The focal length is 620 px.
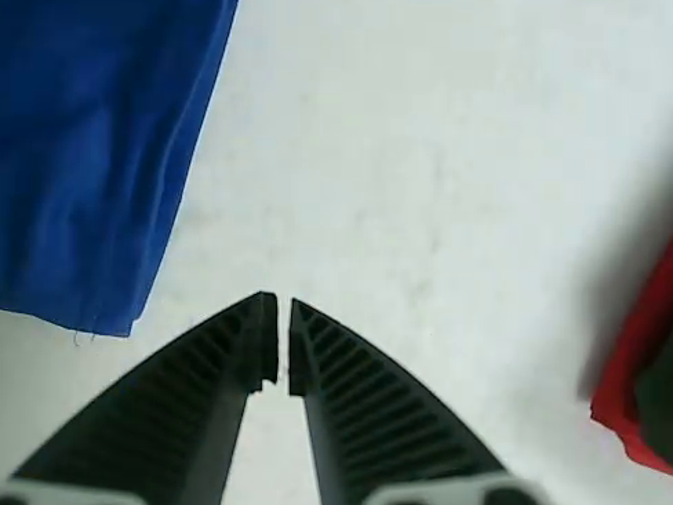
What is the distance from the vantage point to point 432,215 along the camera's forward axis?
246mm

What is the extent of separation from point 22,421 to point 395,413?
209mm

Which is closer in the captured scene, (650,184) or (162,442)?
(162,442)

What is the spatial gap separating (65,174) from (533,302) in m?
0.185

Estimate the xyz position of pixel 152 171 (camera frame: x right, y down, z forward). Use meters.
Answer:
(-0.066, -0.029, 0.221)

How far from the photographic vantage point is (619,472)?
0.271 meters

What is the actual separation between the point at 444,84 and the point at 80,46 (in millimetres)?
133

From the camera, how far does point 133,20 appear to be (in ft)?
0.691

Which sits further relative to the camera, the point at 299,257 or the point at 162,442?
the point at 299,257

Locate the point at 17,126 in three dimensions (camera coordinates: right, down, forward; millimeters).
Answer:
(-113, -45, 215)

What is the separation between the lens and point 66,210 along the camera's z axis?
0.219 metres

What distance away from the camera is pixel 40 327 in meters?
0.245

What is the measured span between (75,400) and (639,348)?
0.733 feet

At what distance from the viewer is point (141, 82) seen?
0.215 meters

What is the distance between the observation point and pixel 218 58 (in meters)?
0.222

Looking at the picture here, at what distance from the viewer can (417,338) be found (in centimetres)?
25.5

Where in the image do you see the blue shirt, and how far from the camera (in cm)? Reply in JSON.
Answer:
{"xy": [24, 127], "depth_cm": 21.5}
